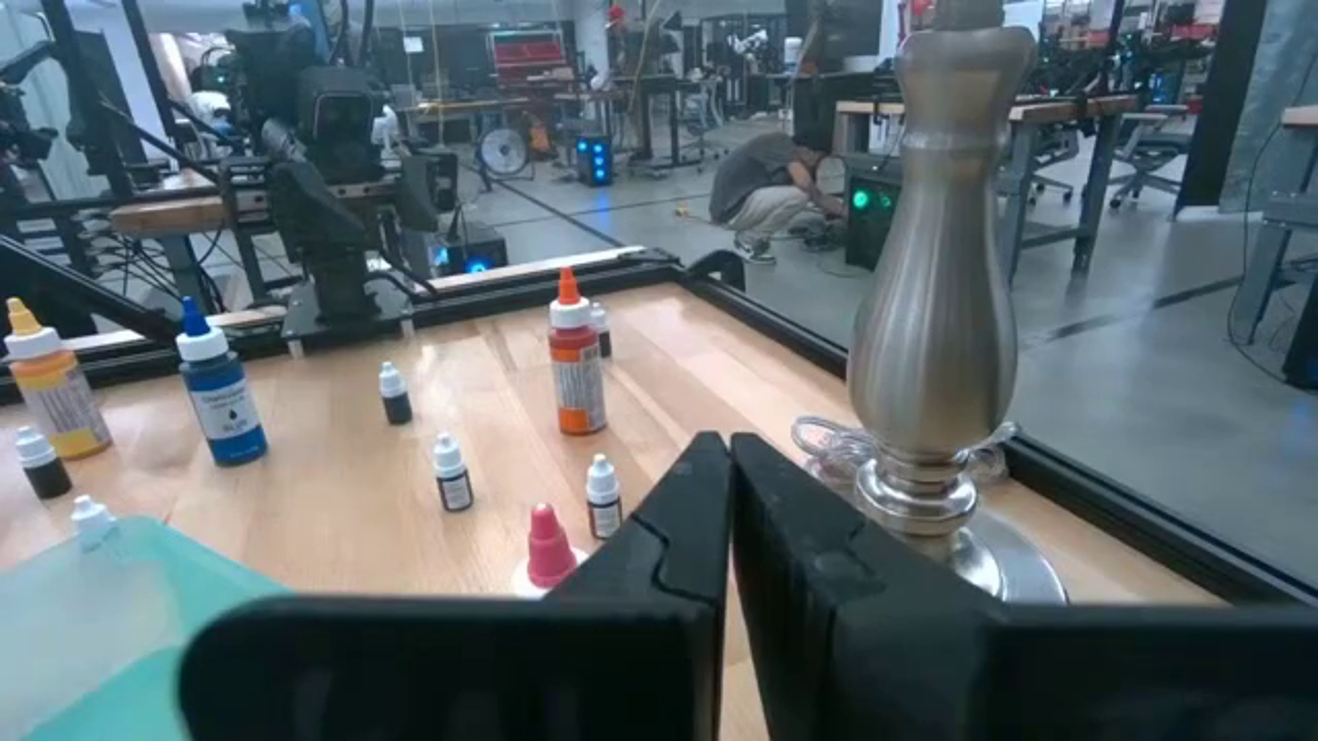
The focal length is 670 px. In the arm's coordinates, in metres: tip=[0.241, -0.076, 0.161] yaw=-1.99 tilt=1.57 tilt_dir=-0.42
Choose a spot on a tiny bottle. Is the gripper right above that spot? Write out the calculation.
Tiny bottle: at (449, 470)
Going straight down, the gripper lands: below the picture
Gap right in the picture ≈ -0.144 m
Gap up in the picture ≈ 0.258 m
Picture right, in the arm's axes = (cos(yaw), sin(yaw)) = (cos(-1.99), sin(-1.99)) = (-0.407, -0.913)
Picture up, in the arm's axes = (-sin(yaw), cos(yaw)) = (0.913, -0.407)
Move = gap right · picture right + gap up · picture up = -0.144 · (-0.407, -0.913) + 0.258 · (0.913, -0.407) = (0.294, 0.026) m
Goal = tip + move = (0.241, -0.076) + (0.294, 0.026) = (0.535, -0.050) m
Distance to move = √(0.294² + 0.026²) = 0.295 m
Lined up (within 0.02 m)? 0.295 ≥ 0.02, so no
